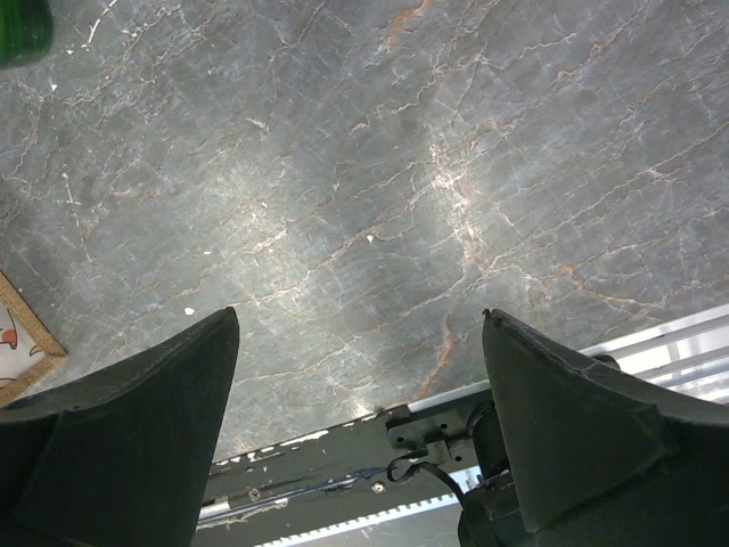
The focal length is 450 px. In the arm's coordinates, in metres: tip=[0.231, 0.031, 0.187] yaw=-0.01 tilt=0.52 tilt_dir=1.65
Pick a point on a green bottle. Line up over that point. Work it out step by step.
Green bottle: pixel (26, 23)
Going straight down, the gripper lands at: (373, 207)
Error right in the picture ≈ -0.200 m
Error up in the picture ≈ 0.112 m
Picture right, in the arm's axes = (cos(yaw), sin(yaw)) = (cos(-0.01), sin(-0.01)) = (1.000, -0.010)
Picture up, in the arm's axes = (-sin(yaw), cos(yaw)) = (0.010, 1.000)
Move = error right × picture right + error up × picture up = -0.200 × (1.000, -0.010) + 0.112 × (0.010, 1.000) = (-0.199, 0.114) m
New position = tip + move = (0.231, 0.031) + (-0.199, 0.114) = (0.032, 0.145) m
Distance to move = √((-0.199)² + 0.114²) = 0.229 m
Lined up already (within 0.02 m)? 0.229 ≥ 0.02, so no
